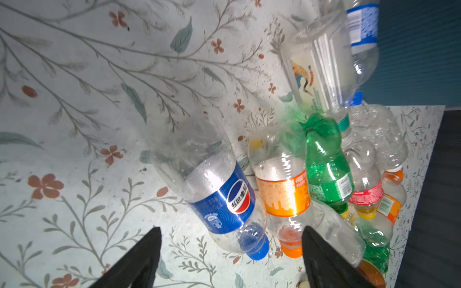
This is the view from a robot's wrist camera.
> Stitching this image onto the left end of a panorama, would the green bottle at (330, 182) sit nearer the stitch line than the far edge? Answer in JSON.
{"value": "yes"}
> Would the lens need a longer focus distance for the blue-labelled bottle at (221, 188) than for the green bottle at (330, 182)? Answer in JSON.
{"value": "no"}
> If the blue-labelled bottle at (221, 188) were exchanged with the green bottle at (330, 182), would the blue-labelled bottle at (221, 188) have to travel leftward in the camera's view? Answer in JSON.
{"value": "no"}
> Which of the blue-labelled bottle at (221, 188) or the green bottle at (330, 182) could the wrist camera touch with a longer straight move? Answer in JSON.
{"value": "the green bottle"}
